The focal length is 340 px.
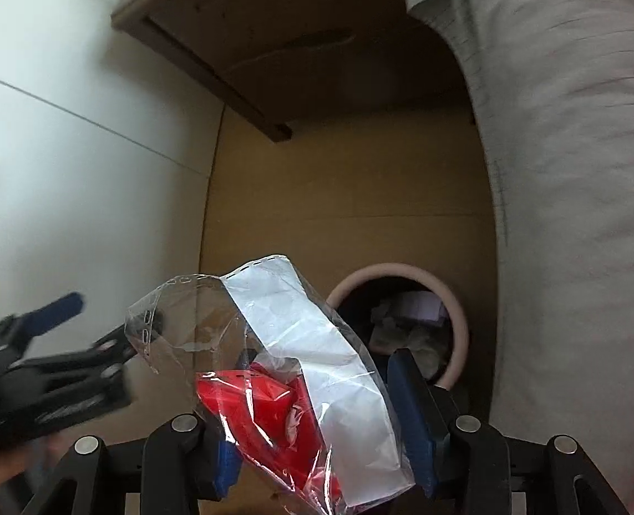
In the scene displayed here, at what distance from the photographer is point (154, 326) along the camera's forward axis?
4.77 inches

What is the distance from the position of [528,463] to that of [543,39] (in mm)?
217

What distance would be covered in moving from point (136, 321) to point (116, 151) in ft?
1.964

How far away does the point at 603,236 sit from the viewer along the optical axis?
118mm

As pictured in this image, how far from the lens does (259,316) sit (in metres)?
0.106

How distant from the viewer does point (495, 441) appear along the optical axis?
2.49 inches

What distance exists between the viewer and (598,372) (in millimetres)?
112

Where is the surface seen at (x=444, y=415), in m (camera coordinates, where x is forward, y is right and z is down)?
(0.078, 0.033, 0.041)

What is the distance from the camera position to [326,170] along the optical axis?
698 mm

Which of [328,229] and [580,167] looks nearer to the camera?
[580,167]

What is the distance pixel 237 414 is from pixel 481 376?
0.557 metres

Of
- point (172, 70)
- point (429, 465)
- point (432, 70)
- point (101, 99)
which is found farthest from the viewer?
point (172, 70)

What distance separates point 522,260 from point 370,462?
185mm

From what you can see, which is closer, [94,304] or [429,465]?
[429,465]

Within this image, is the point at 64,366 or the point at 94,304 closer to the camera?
the point at 64,366

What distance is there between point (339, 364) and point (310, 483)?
37mm

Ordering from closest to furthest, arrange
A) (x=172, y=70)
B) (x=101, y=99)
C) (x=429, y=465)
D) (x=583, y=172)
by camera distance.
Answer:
(x=429, y=465)
(x=583, y=172)
(x=101, y=99)
(x=172, y=70)

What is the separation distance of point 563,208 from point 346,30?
38.7cm

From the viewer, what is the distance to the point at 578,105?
0.128 metres

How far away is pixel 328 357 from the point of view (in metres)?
0.093

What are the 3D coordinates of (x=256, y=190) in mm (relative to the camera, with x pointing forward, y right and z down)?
(764, -138, -153)

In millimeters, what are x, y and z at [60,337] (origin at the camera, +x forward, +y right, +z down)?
(460, -449, 133)

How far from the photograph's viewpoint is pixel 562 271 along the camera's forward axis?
0.142m
